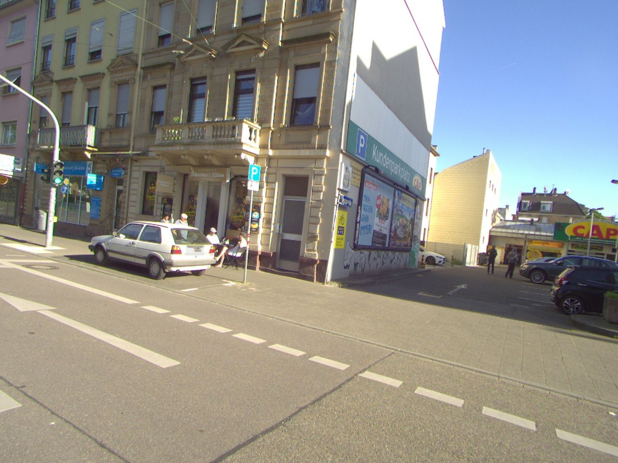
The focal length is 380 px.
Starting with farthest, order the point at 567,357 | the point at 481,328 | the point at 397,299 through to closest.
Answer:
the point at 397,299, the point at 481,328, the point at 567,357

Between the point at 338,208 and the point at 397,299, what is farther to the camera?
the point at 338,208

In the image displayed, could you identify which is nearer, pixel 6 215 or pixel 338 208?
pixel 338 208

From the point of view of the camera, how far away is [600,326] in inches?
354

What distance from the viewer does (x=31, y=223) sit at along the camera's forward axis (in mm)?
21904

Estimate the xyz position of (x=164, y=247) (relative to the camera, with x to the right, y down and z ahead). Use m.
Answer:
(-3.70, 0.40, 9.73)

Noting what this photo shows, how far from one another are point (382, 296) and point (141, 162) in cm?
1212

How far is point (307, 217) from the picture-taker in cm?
1259

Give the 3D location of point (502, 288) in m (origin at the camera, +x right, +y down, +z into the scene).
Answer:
(8.28, 2.37, 16.38)

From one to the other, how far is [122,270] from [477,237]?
40.0 m

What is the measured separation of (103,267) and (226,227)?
471cm

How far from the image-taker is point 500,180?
53239 mm

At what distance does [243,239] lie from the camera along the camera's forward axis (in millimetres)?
13101

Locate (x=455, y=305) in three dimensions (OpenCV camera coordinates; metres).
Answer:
(4.24, 2.05, 11.01)

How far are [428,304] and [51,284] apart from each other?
30.0 ft

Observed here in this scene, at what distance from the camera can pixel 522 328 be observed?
28.2 ft

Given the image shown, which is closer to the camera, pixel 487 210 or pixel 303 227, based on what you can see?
pixel 303 227

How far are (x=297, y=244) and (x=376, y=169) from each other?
381cm

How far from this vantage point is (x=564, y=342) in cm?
773

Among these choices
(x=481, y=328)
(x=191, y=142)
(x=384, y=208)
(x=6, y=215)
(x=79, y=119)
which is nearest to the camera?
(x=481, y=328)

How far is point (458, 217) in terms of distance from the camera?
144 ft

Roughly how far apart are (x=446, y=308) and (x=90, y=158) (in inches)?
675

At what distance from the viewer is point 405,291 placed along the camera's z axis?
12.7m
